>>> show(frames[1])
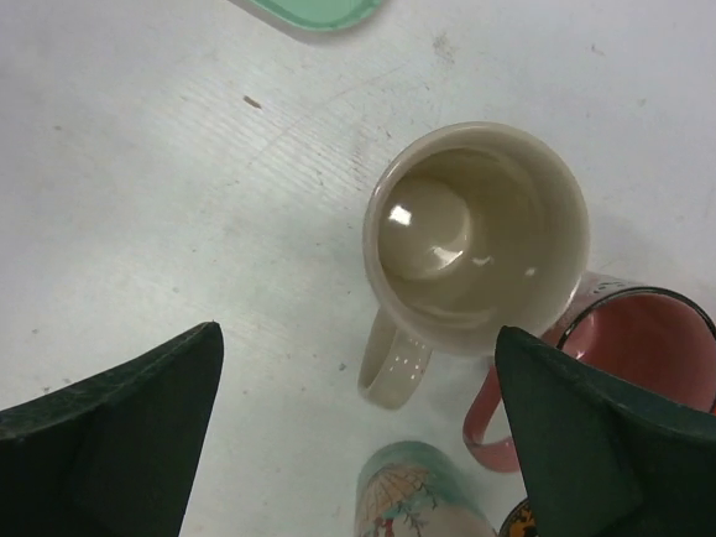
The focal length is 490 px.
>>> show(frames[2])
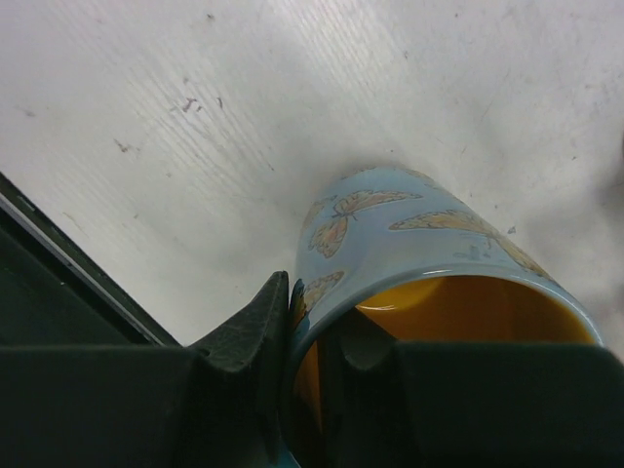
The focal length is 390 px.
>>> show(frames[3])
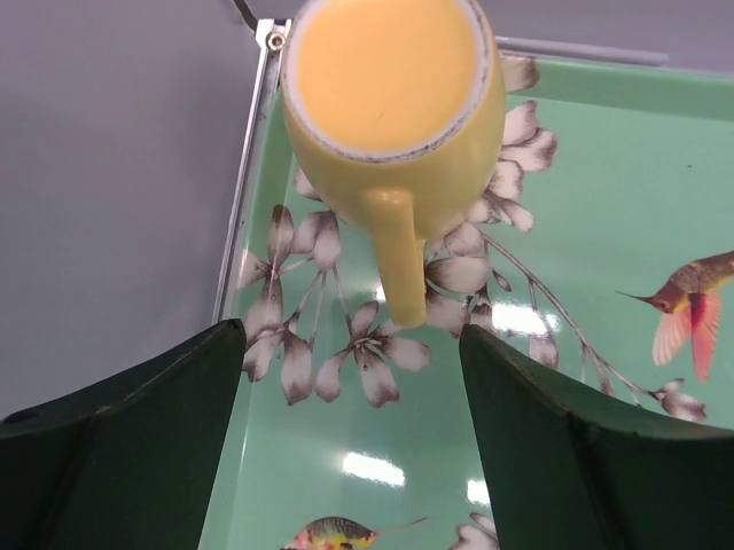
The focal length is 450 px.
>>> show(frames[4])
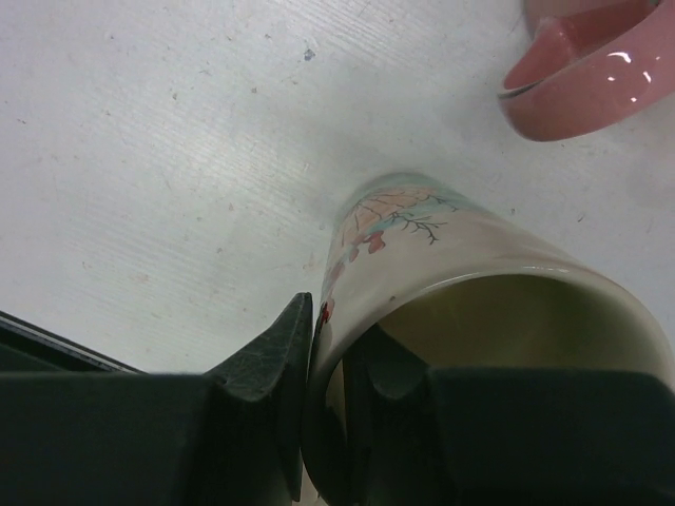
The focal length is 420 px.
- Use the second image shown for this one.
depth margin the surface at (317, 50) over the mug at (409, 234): 8.0 cm
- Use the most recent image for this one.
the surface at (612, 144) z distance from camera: 20.6 cm
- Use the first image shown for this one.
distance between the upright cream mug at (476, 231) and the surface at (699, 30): 20.5 cm
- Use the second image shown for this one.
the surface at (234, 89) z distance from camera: 19.5 cm
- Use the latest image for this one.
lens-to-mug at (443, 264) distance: 9.1 cm
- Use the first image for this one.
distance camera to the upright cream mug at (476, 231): 31.3 cm
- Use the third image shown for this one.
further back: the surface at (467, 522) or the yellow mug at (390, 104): The surface at (467, 522)
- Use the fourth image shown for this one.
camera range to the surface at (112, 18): 19.0 cm
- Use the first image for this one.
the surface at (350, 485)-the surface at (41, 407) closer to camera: The surface at (41, 407)
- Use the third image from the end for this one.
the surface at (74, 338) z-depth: 25.4 cm
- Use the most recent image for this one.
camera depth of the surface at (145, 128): 20.9 cm
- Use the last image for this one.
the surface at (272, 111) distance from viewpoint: 20.4 cm
